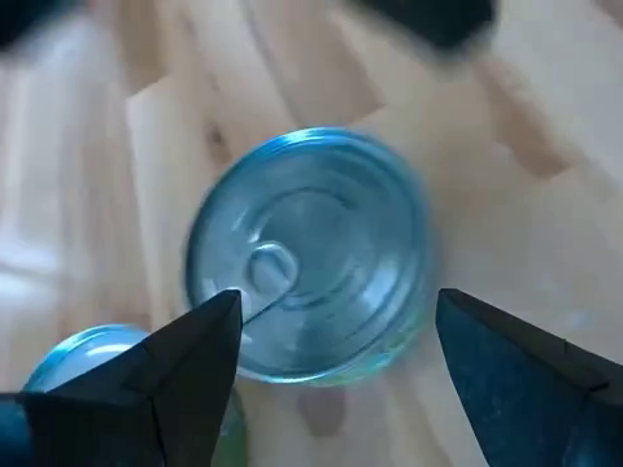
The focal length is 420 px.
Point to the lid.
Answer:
(323, 330)

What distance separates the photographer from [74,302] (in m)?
0.208

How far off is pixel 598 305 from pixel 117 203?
0.219m

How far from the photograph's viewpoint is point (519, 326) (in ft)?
0.273

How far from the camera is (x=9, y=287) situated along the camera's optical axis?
0.231 m

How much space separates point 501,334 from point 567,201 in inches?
3.37

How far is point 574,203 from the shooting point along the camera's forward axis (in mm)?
140

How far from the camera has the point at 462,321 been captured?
0.092m

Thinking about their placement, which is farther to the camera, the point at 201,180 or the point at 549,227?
the point at 201,180

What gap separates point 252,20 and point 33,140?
0.562 ft

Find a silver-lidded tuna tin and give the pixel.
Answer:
[306,253]

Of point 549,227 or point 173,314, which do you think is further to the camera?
point 173,314

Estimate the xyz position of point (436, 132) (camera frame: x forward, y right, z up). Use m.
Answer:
(0.171, 0.051, 0.041)

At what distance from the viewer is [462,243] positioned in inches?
5.86

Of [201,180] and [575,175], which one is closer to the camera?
[575,175]

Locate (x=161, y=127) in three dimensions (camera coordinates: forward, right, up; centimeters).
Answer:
(23.7, -8.5, 6.0)

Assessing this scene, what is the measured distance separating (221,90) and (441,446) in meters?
0.199

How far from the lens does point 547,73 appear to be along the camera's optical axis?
0.163 meters

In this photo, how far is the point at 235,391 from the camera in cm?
15.8
